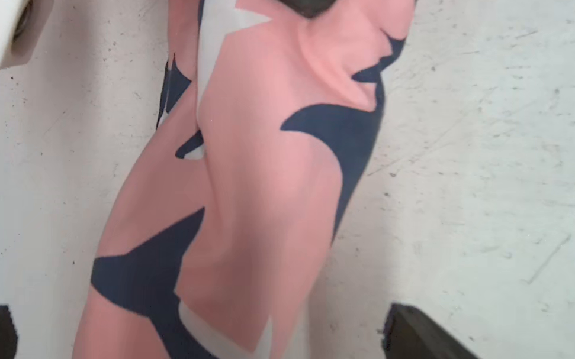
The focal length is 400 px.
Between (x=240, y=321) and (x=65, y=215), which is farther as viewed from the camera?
(x=65, y=215)

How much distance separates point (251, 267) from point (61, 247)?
0.17m

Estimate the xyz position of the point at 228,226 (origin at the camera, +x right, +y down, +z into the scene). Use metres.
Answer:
(-0.019, 0.013, 0.128)

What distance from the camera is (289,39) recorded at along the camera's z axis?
0.415 ft

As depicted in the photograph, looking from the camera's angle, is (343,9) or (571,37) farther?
(571,37)

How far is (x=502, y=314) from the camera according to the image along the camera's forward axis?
0.563 ft

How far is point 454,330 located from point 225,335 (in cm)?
9.1

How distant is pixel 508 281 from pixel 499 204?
0.03 metres

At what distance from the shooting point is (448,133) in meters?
0.17

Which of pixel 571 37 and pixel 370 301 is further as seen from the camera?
pixel 370 301

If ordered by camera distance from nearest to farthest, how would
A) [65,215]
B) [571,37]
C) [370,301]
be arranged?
1. [571,37]
2. [370,301]
3. [65,215]

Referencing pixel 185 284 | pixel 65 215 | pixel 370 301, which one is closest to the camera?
pixel 185 284

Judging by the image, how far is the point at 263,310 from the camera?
0.13m

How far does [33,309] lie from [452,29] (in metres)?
0.28

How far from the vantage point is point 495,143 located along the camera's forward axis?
0.542 feet

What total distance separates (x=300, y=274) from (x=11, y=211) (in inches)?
8.82

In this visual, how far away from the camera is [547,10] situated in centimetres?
15.6

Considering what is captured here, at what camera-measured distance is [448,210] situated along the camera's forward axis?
0.564 ft

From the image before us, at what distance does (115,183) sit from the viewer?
0.712 feet

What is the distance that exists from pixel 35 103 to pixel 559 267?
0.27 m

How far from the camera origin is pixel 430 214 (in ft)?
0.57

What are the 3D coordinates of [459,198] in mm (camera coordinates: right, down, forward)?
(61, 4, 171)

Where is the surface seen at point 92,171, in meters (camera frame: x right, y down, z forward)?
(-0.117, -0.003, 0.223)
